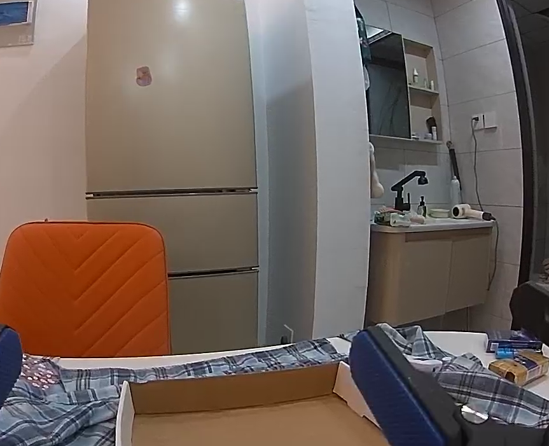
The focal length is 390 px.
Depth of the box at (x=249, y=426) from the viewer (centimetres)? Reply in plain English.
Looks like 35cm.

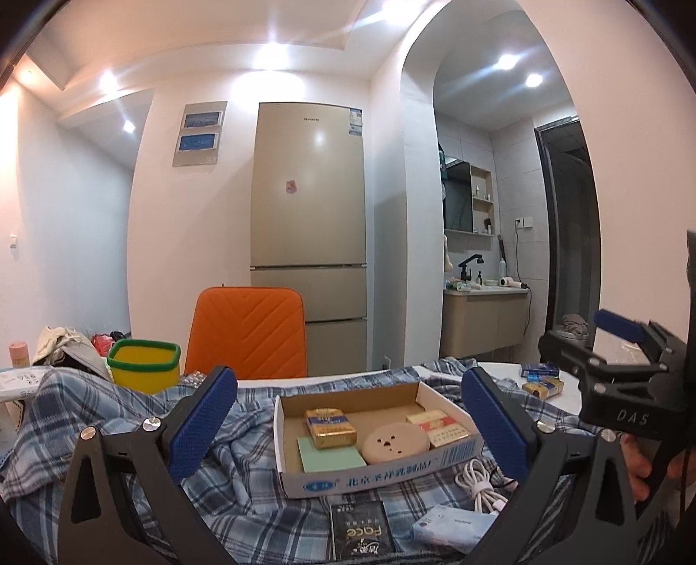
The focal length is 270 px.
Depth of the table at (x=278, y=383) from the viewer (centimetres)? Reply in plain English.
Looks like 51cm.

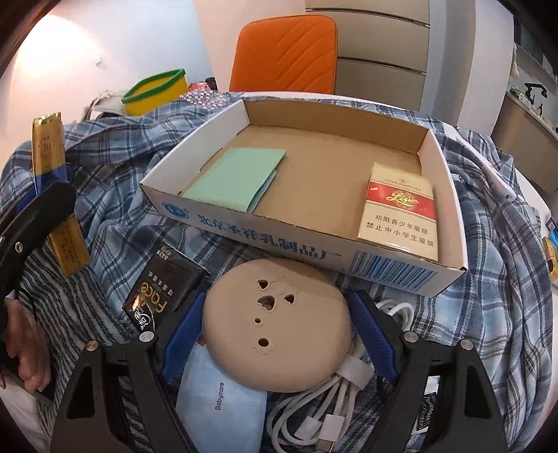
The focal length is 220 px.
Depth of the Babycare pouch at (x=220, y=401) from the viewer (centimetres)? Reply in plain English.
Looks like 8cm.

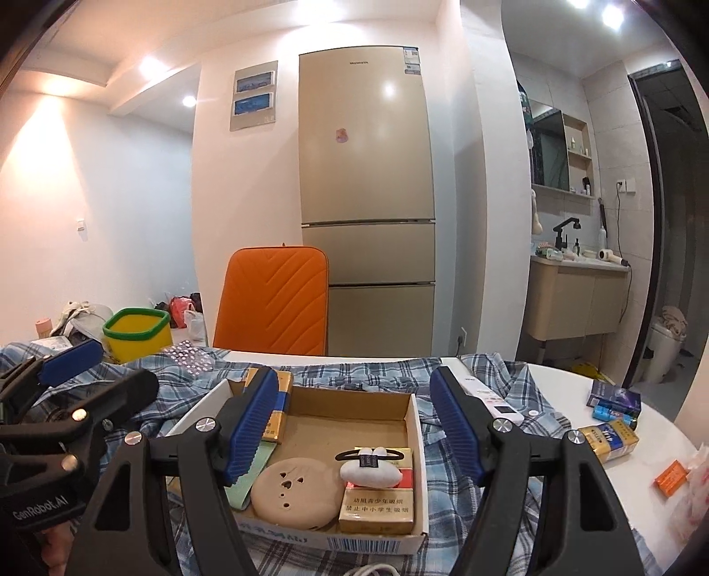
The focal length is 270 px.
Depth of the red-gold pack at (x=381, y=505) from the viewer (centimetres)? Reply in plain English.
Looks like 16cm.

